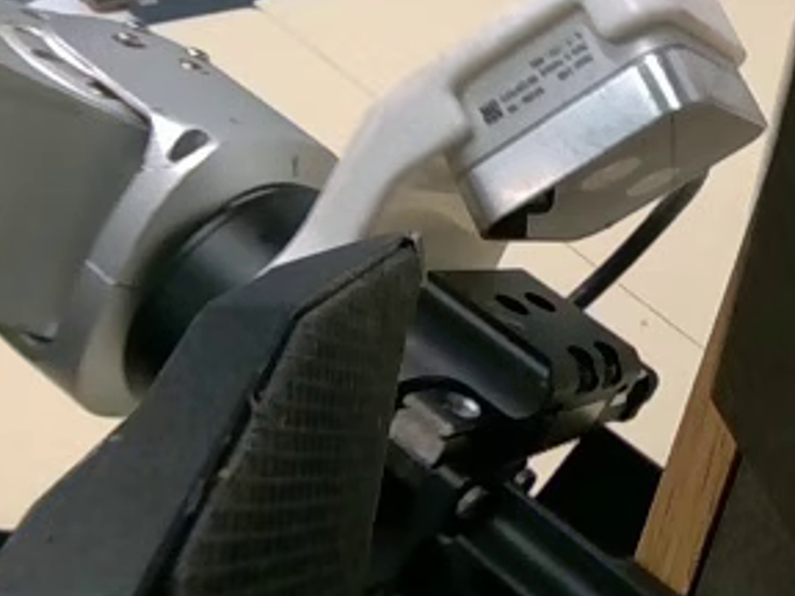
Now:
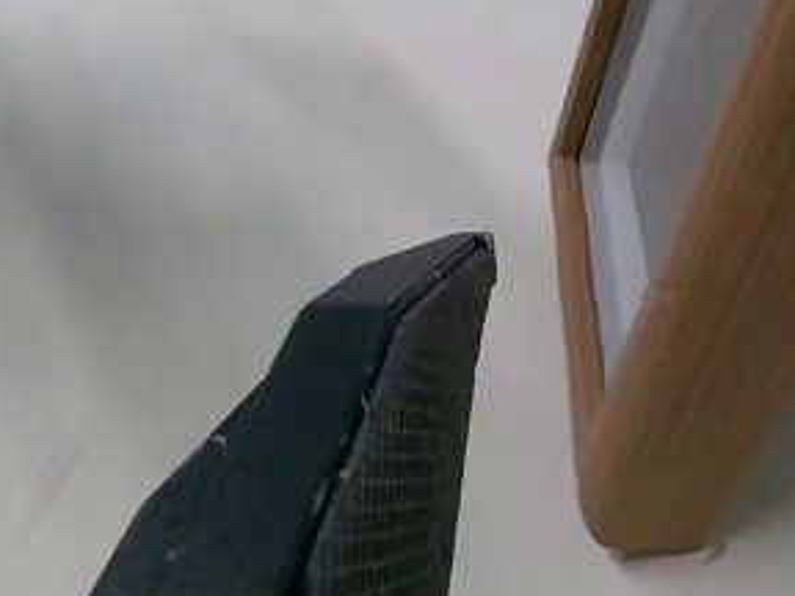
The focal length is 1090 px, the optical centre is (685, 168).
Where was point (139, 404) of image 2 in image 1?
out of view
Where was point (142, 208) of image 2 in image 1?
out of view
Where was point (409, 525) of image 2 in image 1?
on the gripper
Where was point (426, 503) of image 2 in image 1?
on the gripper
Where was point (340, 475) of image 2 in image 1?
on the gripper
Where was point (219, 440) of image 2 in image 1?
on the gripper
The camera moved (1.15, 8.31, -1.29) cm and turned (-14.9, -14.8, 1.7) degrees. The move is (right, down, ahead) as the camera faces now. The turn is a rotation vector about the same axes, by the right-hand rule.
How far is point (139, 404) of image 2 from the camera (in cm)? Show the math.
In image 1: out of view, so can't triangulate
Estimated depth ≈ 25.5 cm
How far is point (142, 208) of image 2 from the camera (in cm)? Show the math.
In image 1: out of view, so can't triangulate
Estimated depth ≈ 30.9 cm
